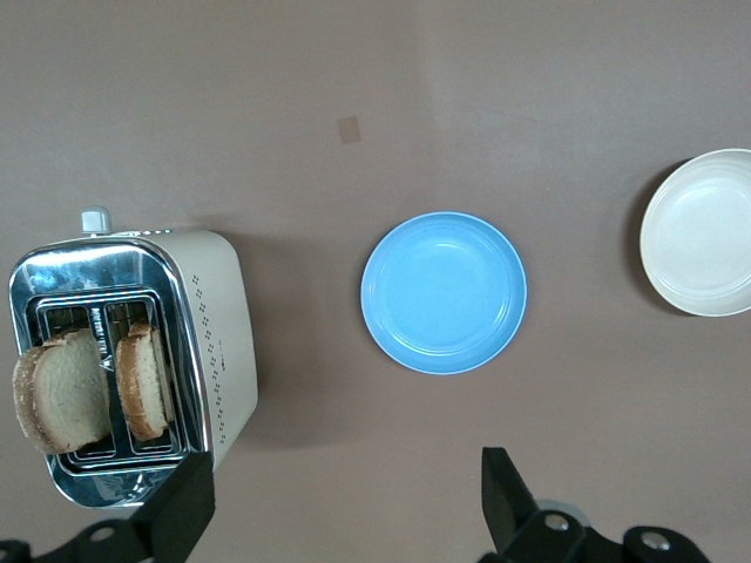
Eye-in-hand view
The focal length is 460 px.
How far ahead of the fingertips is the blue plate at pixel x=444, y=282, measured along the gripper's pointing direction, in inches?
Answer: Approximately 15.8 inches
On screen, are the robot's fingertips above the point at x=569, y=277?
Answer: No
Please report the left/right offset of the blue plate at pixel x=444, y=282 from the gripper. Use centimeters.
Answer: Right: 8.9 centimeters
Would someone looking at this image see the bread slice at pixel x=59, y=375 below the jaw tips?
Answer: No
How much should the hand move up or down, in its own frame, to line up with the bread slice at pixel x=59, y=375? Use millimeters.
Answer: Down: 31 millimeters
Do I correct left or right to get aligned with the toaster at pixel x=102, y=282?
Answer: Left
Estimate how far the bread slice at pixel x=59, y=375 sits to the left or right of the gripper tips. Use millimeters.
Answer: Left: 257 millimeters
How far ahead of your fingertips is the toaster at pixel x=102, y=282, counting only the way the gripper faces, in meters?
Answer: Approximately 0.220 meters
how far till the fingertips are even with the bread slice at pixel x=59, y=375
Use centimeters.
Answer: Approximately 20.9 centimeters
